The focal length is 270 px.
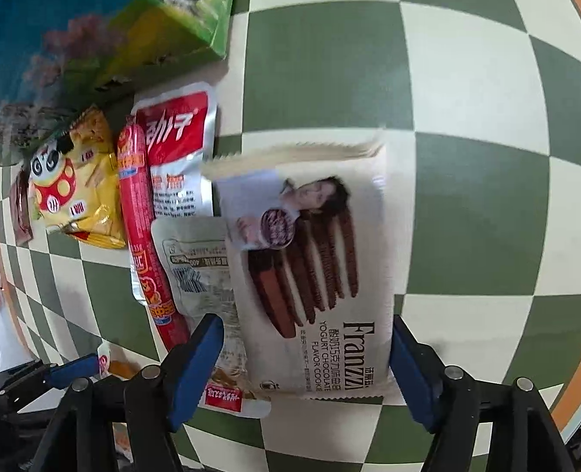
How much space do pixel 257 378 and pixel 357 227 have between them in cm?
7.4

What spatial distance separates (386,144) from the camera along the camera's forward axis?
4.45 inches

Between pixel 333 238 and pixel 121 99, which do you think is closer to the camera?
pixel 333 238

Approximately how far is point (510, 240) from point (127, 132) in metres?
0.224

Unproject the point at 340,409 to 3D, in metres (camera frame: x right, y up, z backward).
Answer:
(0.032, -0.116, -0.149)

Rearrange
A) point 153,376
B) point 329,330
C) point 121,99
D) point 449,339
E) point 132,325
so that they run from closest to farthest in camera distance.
1. point 153,376
2. point 329,330
3. point 449,339
4. point 121,99
5. point 132,325

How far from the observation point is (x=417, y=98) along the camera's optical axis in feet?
0.341

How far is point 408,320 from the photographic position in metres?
0.126

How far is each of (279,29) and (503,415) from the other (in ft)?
0.623

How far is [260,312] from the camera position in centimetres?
9.1

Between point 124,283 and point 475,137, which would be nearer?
point 475,137

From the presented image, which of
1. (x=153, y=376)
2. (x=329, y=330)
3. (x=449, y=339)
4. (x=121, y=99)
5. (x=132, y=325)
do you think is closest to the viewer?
(x=153, y=376)

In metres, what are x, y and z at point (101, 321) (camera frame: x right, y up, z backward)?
(-0.182, -0.079, -0.198)

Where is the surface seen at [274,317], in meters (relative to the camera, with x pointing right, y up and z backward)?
(-0.006, -0.028, -0.090)

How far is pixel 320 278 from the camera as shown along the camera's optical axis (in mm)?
84

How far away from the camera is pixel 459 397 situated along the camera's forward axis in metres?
0.050

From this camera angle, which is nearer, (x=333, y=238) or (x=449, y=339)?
(x=333, y=238)

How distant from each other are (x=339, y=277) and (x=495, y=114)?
0.379ft

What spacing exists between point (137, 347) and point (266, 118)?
20.8 cm

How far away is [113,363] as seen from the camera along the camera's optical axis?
203mm

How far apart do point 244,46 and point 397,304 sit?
6.40 inches

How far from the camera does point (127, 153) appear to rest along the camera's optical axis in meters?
0.132

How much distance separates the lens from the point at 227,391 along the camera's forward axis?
159 mm
